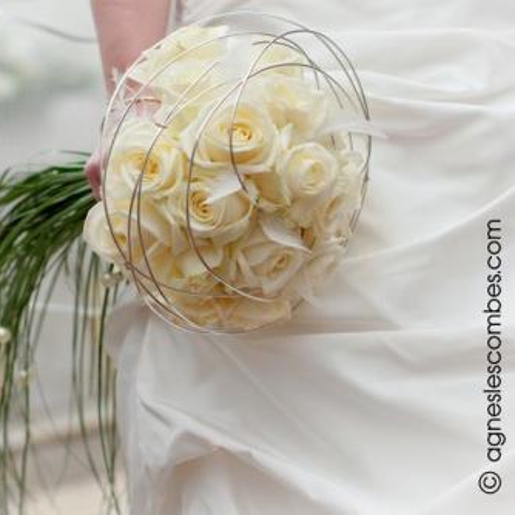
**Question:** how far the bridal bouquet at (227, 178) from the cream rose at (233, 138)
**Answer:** 2.9 cm

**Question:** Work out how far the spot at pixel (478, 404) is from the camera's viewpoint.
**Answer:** 154.4 cm

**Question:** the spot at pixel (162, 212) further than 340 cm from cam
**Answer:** no

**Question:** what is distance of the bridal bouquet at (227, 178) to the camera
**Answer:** 153.5 cm

